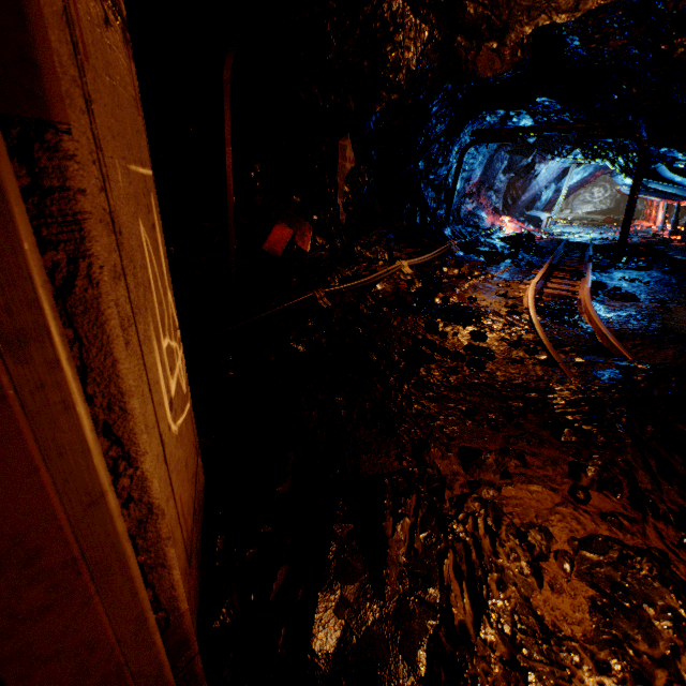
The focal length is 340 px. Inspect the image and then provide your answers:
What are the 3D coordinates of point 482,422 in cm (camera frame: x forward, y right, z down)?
(282, 115, 66)

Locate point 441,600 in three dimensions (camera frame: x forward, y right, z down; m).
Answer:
(1.57, 0.45, 1.18)

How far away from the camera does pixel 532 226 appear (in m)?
19.1

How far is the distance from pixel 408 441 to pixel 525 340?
2.86m

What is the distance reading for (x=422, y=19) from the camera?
4672 mm

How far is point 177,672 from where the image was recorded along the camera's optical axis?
1181mm

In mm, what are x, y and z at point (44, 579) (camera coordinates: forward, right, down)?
(692, -602, 477)

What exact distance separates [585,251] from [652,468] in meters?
12.4

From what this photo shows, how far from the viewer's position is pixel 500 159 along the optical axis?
55.3ft

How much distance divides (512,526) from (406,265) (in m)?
6.27

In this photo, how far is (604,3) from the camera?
4949 mm

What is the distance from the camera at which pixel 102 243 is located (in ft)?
2.71

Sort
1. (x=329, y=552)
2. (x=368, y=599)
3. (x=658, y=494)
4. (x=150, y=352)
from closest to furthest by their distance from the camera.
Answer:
1. (x=150, y=352)
2. (x=368, y=599)
3. (x=329, y=552)
4. (x=658, y=494)

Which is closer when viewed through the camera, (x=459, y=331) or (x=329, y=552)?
(x=329, y=552)

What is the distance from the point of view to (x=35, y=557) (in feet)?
2.19

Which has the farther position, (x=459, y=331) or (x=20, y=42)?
(x=459, y=331)

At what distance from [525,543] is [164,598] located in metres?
1.72

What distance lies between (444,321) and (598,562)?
11.9ft

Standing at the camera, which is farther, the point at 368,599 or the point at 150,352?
the point at 368,599

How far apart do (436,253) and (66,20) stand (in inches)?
342

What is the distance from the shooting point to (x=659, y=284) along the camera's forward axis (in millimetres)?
7832

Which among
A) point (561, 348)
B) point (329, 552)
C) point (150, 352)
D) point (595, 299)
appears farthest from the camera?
point (595, 299)

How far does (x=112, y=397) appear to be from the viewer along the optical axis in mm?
761
